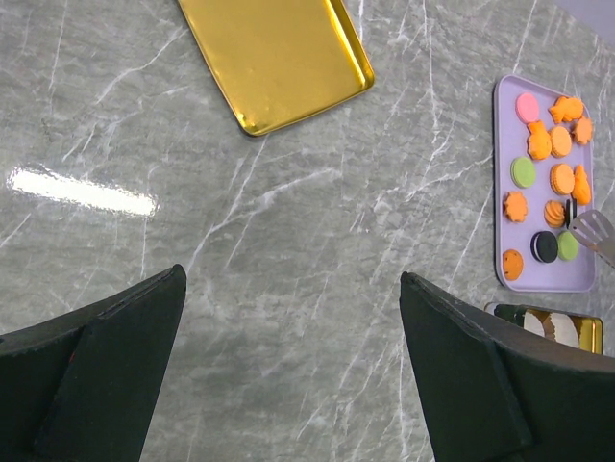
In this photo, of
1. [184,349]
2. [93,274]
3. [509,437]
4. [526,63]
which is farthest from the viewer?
[526,63]

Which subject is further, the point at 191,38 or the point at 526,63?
the point at 526,63

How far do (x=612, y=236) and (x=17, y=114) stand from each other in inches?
27.58

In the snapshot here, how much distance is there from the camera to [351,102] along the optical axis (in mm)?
428

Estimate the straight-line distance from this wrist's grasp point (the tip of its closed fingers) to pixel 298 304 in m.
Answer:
0.24

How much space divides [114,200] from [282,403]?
246 millimetres

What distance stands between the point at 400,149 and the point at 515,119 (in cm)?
22.1

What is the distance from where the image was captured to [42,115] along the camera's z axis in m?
0.30

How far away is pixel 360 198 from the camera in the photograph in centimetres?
42.4

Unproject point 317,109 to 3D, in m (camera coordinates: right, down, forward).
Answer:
(0.012, -0.133, 0.404)

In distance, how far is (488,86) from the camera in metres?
0.53

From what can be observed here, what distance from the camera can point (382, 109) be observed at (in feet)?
1.47

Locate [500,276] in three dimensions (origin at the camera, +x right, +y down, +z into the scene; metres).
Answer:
(0.260, 0.058, 0.501)

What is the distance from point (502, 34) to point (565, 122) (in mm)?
175

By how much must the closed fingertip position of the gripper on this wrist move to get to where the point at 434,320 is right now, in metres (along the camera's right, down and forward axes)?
(0.044, 0.008, -0.039)

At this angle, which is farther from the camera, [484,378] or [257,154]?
[257,154]

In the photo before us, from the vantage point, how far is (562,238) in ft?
1.84

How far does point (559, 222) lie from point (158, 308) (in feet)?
2.02

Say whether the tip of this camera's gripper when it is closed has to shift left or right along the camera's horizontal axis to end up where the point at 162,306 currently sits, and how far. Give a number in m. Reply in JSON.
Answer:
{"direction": "left", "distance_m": 0.043}

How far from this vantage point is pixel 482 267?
498mm

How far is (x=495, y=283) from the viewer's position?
1.659 feet

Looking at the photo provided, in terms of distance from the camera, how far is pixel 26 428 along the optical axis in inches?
2.64

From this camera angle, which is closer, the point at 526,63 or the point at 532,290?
the point at 532,290

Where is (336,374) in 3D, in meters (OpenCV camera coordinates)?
(0.032, 0.149, 0.396)

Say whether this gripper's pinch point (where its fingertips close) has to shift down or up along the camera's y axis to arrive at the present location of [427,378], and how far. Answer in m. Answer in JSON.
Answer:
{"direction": "down", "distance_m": 0.027}

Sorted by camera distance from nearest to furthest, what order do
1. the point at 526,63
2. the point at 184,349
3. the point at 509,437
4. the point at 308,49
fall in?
the point at 509,437
the point at 184,349
the point at 308,49
the point at 526,63

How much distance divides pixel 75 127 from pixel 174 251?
131 mm
